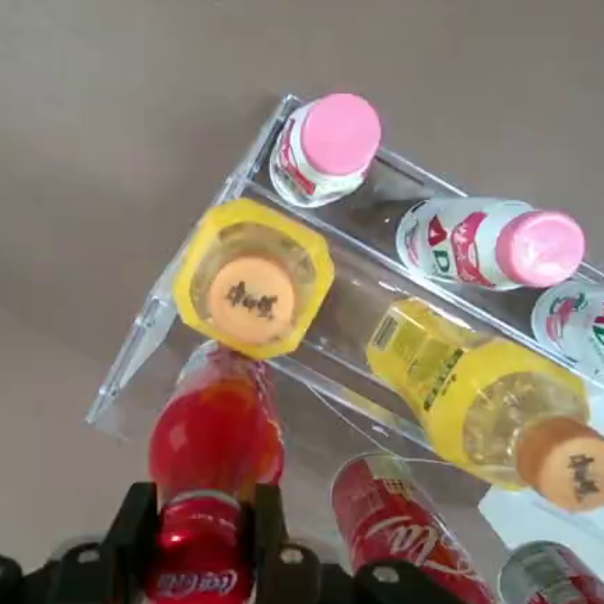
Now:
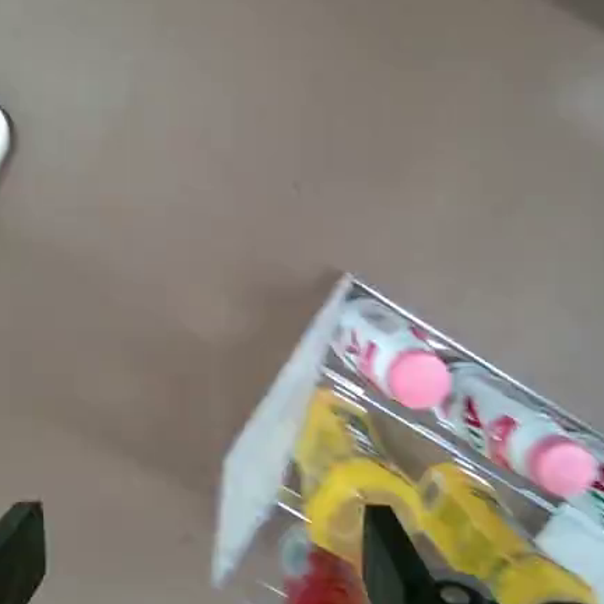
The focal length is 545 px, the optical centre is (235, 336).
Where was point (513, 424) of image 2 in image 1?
[481, 216]
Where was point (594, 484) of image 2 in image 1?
[597, 319]
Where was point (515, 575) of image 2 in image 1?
[469, 360]
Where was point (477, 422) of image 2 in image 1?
[442, 236]
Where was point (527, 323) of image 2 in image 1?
[511, 148]
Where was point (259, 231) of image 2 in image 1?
[179, 54]
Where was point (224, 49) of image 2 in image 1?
out of view
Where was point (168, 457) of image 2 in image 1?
[95, 339]
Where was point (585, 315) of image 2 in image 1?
[582, 132]
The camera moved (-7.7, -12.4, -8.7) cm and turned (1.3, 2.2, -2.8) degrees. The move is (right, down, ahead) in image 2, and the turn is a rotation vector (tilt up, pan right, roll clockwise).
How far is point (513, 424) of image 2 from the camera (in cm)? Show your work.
Match in image 1: (481, 216)
Lens distortion: small
Without the rotation = (481, 216) rotated by (-1.3, -2.2, 2.8) degrees = (460, 242)
Shift in y = 242 - 424 = -182 px
Pixels from centre = 242 - 336 = -94 px
Depth = (focal length * move down - pixels from centre * move ahead) / shift = (545 * (-12.4) - (-94) * (-8.7)) / (-182) = (-6758 - 817.8) / (-182) = -7575.8 / (-182) = 41.6 cm
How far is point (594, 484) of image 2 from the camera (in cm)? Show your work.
Match in image 1: (597, 319)
Lens distortion: small
Without the rotation = (597, 319) rotated by (-1.3, -2.2, 2.8) degrees = (568, 348)
Shift in y = 348 - 484 = -136 px
Pixels from centre = 348 - 336 = 12 px
Depth = (focal length * move down - pixels from centre * move ahead) / shift = (545 * (-12.4) - 12 * (-8.7)) / (-136) = (-6758 - (-104.4)) / (-136) = -6653.6 / (-136) = 48.9 cm
